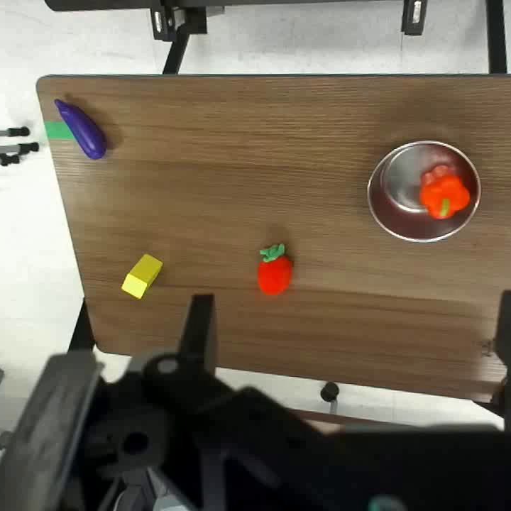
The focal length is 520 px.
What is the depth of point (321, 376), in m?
0.80
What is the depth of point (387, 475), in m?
0.08
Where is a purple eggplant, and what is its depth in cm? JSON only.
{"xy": [81, 130], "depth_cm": 65.5}
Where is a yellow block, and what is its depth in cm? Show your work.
Pixel: (142, 276)
Endpoints: (128, 294), (155, 257)
Size in pixels = sqrt((155 - 128)**2 + (294 - 257)**2) = 46 px
Actual size ~ 6.5 cm
Distance = focal length * actual size / size in pixels = 520 * 6.5 / 46 = 73.5 cm
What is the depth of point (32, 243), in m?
1.71
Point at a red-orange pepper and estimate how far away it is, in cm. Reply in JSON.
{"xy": [444, 196], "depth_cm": 55.2}
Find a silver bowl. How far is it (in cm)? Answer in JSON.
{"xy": [394, 167], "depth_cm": 60.6}
